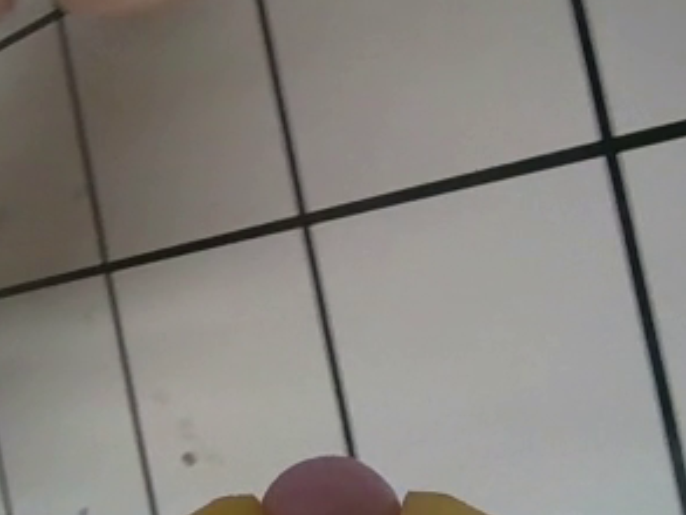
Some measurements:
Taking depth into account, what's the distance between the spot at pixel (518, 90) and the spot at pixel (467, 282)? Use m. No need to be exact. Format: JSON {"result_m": 0.05}
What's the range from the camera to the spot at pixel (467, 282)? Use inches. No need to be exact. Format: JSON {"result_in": 10}
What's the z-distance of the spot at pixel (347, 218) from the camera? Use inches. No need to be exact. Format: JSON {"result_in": 11}
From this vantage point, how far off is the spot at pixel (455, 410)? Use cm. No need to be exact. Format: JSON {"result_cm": 26}
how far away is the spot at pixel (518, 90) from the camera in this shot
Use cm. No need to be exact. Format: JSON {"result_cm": 24}
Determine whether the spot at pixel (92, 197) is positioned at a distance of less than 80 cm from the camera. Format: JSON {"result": true}
